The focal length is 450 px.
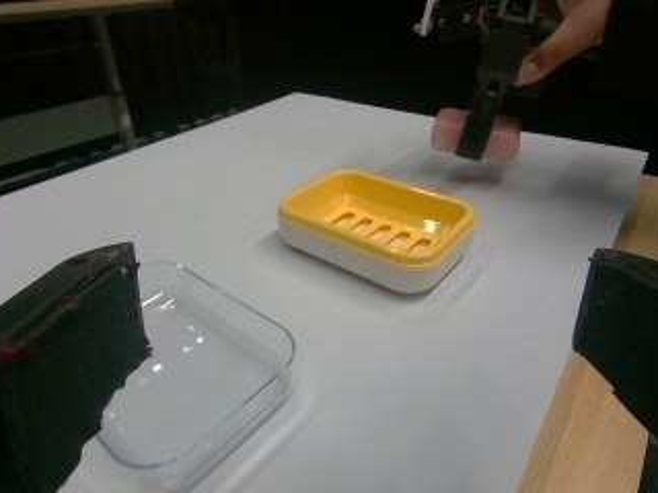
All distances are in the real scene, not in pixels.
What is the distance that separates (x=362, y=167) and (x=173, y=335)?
0.29 metres

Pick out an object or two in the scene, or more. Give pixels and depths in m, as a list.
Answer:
- white sheet [375, 378]: 0.240 m
- soap [500, 138]: 0.397 m
- lid [192, 374]: 0.243 m

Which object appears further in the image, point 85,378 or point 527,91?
point 527,91

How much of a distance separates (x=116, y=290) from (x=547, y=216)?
38.3 cm

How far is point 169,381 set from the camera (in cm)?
23.8

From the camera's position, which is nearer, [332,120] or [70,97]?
[332,120]

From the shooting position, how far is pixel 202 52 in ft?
7.16

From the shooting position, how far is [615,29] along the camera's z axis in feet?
1.08

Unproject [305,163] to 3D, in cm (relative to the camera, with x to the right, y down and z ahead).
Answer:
(-2.7, -9.2, 49.6)

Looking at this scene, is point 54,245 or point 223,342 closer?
point 223,342

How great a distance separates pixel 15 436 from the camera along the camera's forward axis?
0.06m

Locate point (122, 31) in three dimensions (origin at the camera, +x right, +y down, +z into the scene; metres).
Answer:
(-0.907, -0.943, 1.921)

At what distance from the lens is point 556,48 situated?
34.6 centimetres

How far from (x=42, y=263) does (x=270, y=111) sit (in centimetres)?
41.8

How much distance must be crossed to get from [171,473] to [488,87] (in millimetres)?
342

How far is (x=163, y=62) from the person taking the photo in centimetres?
209.0

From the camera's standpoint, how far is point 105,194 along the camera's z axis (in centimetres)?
43.6

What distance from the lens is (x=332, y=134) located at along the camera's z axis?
0.57m
